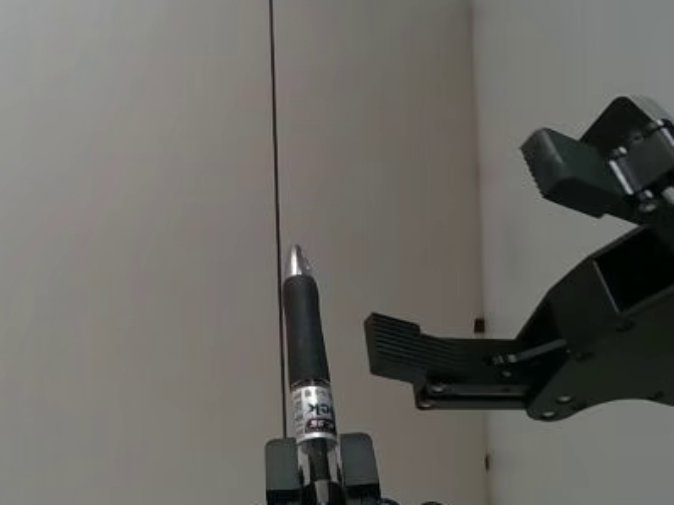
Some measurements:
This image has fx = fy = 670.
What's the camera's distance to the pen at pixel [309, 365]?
About 19.1cm.

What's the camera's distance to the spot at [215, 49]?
About 50.9cm.

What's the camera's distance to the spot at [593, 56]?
About 78.1cm.

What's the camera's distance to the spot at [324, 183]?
About 61.4cm.

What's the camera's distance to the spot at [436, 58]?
About 79.8cm.

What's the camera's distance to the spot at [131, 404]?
About 43.3cm.

